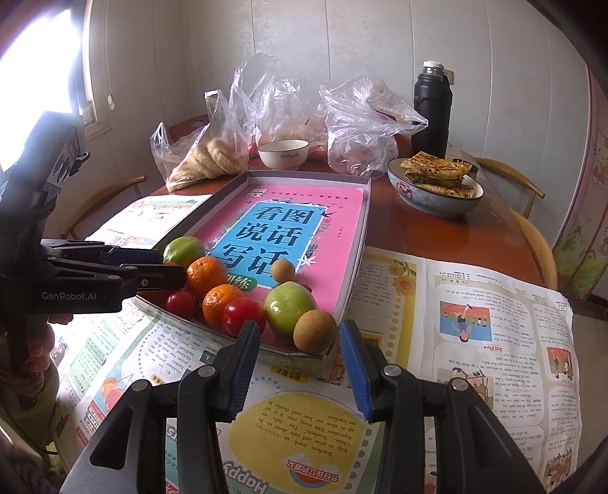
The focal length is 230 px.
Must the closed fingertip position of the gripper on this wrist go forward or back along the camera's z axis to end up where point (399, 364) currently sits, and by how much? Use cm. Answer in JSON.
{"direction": "forward", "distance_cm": 3.5}

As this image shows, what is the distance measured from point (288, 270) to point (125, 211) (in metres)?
0.508

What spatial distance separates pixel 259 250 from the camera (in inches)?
10.45

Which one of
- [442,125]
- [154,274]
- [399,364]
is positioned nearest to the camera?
[154,274]

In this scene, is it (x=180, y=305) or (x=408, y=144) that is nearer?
(x=180, y=305)

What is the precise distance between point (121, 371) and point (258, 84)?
59.4cm

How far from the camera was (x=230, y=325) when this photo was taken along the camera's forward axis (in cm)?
14.7

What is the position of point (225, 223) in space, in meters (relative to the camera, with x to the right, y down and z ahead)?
(-0.110, -0.060, 0.319)

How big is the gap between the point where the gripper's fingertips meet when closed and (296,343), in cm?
1.3

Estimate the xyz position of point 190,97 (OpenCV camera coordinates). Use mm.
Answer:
(-699, -1066, 1063)

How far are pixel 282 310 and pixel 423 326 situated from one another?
131 mm

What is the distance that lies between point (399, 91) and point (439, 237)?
0.944 meters

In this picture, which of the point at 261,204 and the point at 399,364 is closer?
the point at 399,364

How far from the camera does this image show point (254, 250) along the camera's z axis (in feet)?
0.873

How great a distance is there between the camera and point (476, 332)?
172mm

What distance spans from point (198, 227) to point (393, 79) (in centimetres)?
107.4

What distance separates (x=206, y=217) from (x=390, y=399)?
33.1 centimetres

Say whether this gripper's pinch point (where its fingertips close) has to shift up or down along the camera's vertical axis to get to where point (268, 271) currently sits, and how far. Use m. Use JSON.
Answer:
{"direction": "up", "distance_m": 0.030}

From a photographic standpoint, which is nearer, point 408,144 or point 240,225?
point 240,225

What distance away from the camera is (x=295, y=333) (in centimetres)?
13.7

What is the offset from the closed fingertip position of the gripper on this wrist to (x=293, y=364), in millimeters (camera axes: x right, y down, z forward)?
(-6, 29, 16)

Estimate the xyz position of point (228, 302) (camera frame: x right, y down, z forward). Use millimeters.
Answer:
(-55, 28, 170)

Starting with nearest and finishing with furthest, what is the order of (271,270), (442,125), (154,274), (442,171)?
(154,274), (271,270), (442,171), (442,125)

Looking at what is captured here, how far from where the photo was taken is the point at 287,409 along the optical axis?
14.6 centimetres

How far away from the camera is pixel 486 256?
0.836 feet

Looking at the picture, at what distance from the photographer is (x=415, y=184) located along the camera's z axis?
0.300 meters

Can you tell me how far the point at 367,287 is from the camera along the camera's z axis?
9.00 inches
